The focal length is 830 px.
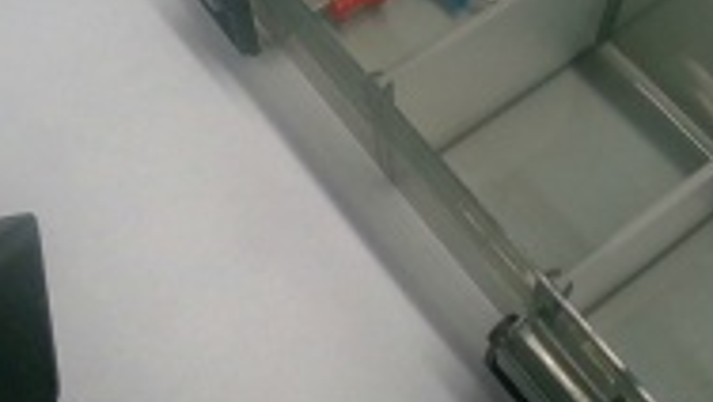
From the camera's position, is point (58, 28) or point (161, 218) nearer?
point (161, 218)

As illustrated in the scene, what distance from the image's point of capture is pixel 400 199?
0.607ft

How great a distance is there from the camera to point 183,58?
206 millimetres

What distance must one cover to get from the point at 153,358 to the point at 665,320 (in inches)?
4.20

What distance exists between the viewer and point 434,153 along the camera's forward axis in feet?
0.47

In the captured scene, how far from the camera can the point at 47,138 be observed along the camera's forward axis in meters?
0.20

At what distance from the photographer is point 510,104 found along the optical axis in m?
0.19

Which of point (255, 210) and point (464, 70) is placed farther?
point (255, 210)

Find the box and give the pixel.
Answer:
(434, 199)

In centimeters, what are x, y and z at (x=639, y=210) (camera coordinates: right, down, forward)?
(6.2, 0.2, 17.9)

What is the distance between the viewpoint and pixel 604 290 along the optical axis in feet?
0.53

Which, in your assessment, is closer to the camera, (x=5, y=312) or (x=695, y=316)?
(x=5, y=312)

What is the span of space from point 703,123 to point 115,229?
0.439ft

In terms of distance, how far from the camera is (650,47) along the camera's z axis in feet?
0.60

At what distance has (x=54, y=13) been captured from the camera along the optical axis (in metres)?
0.21

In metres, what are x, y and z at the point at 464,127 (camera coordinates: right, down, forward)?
(0.025, -0.017, 0.186)

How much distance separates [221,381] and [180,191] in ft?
0.15
